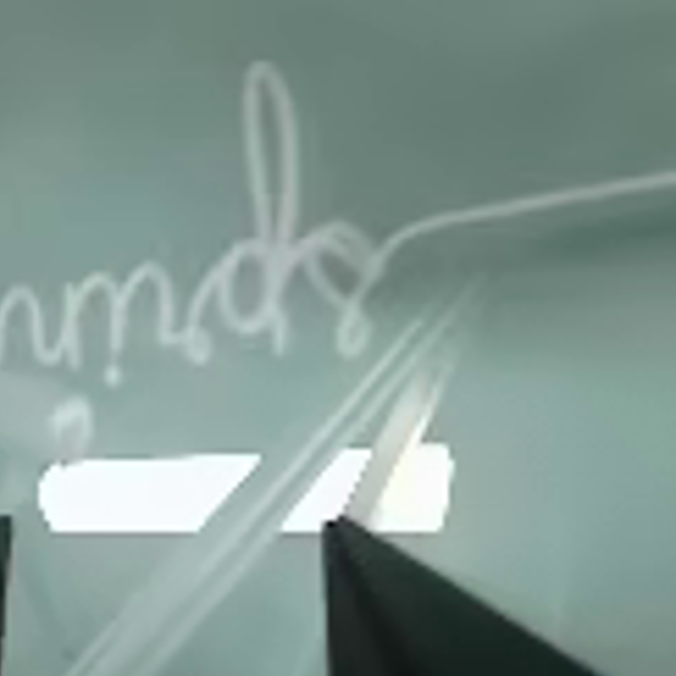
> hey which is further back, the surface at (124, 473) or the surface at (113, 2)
the surface at (124, 473)
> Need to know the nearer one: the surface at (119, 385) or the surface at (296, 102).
Looks like the surface at (296, 102).
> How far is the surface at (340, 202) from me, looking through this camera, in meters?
Somewhere near 0.186 m.
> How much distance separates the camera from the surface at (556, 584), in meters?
0.207 m from the camera.
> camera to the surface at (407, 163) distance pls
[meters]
Around 0.178 m.
